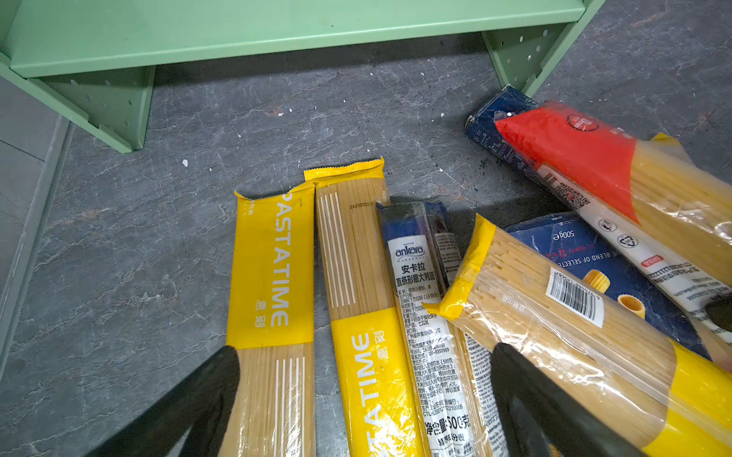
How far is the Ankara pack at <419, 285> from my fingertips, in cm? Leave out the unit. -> 14.4
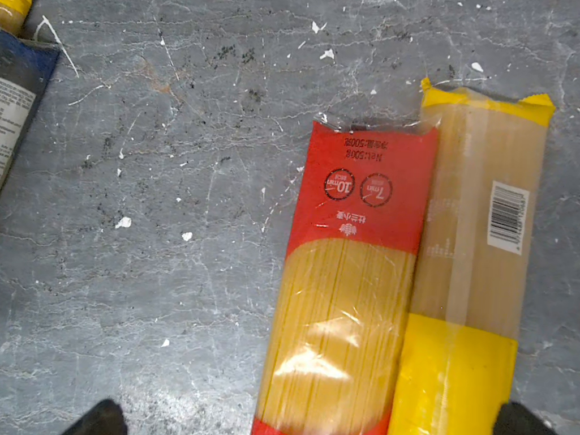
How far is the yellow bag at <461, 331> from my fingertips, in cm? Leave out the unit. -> 14.2
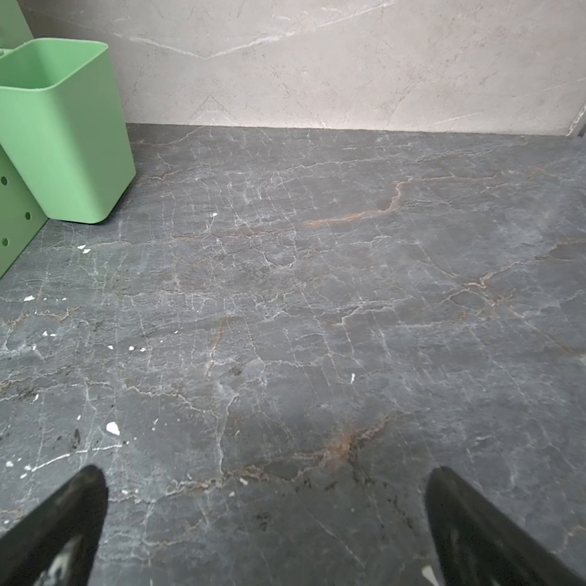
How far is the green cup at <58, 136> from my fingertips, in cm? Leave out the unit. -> 23.5
